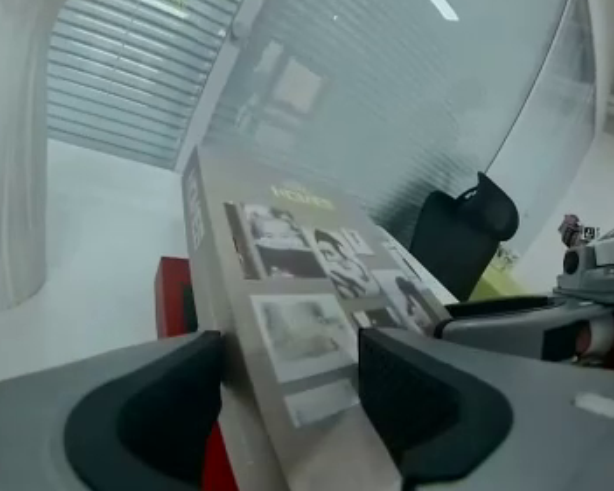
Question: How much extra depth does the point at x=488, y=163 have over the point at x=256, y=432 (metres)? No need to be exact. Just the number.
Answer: 0.88

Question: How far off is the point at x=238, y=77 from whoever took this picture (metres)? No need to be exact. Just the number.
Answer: 0.40

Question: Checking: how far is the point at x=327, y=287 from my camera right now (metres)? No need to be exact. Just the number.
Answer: 0.12

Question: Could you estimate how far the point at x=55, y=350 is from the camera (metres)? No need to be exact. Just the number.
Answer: 0.14

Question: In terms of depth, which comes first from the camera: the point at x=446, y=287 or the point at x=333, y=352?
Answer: point at x=333, y=352

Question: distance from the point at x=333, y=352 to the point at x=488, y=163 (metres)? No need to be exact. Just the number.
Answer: 1.19

